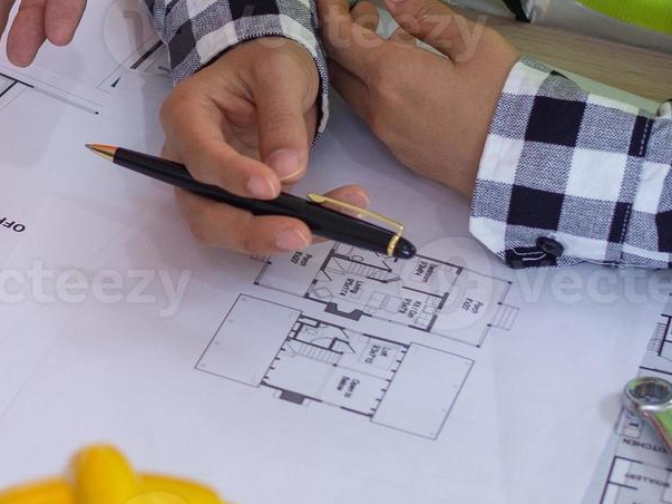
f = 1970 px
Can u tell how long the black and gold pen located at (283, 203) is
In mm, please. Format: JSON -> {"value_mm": 135}
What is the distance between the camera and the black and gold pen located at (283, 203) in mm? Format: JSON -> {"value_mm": 782}
